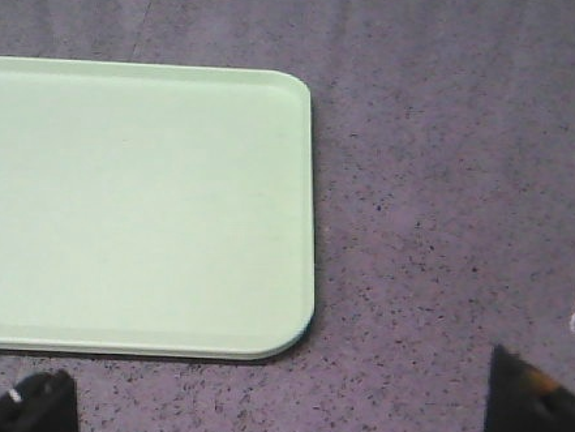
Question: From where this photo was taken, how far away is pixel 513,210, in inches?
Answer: 15.9 in from the camera.

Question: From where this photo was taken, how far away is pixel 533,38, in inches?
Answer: 22.7 in from the camera.

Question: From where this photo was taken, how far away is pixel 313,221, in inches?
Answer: 15.3 in from the camera.

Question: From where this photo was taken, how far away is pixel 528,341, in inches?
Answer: 13.0 in from the camera.

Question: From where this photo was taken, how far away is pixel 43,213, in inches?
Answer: 15.0 in from the camera.

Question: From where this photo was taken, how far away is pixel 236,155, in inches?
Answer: 17.0 in from the camera.

